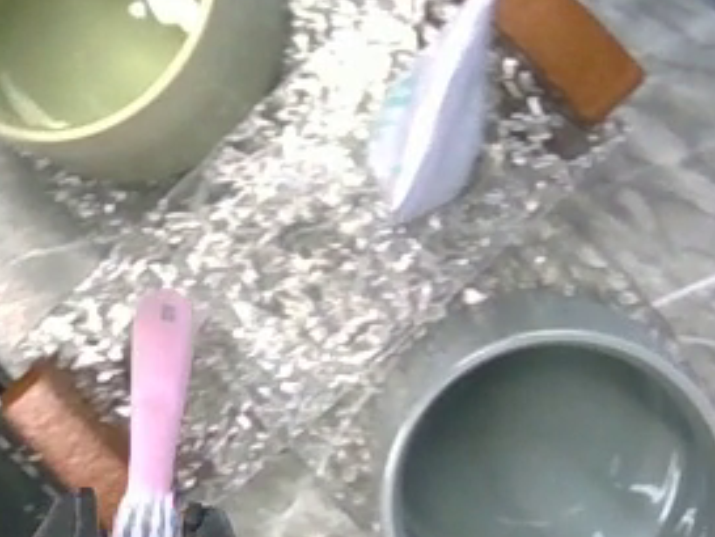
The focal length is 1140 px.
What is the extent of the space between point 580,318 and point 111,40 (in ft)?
0.601

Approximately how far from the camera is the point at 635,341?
30.2 cm

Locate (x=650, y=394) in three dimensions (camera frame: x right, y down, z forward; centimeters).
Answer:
(8.7, 3.9, 35.7)

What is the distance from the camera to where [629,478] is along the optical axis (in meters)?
0.377

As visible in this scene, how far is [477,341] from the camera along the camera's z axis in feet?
0.998

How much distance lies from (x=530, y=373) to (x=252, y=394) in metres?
0.095

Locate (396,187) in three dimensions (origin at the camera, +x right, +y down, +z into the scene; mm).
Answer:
(7, -15, 225)

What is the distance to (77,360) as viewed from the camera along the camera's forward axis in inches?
12.79

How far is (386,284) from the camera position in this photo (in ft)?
1.057

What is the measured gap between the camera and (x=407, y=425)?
30.0 centimetres

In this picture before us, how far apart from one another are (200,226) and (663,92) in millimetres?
158

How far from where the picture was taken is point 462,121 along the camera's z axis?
0.818 feet

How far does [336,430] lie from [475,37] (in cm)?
19.4

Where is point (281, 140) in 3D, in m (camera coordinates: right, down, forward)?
(-0.022, -0.035, 0.322)

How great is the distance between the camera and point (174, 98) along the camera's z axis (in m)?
0.306

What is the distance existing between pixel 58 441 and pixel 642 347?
6.29 inches

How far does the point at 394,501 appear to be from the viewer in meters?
0.302
